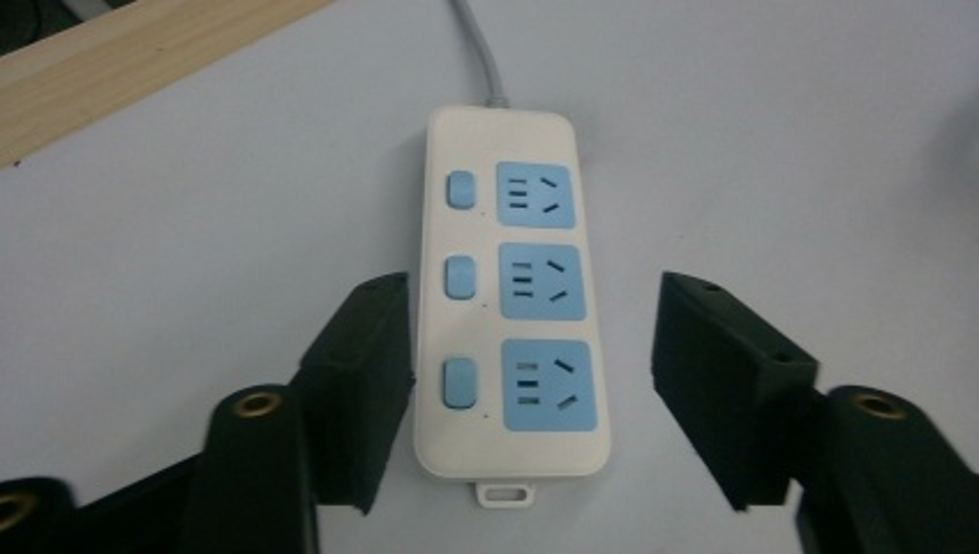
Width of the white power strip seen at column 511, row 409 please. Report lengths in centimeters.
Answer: about 7.0 cm
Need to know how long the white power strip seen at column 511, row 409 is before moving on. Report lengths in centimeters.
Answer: about 17.5 cm
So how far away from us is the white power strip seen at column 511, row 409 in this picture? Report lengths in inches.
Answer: about 7.2 in
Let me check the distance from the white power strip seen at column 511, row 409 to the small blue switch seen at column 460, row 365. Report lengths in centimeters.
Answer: about 2.5 cm
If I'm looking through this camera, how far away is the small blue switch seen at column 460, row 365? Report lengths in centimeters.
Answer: about 18.7 cm
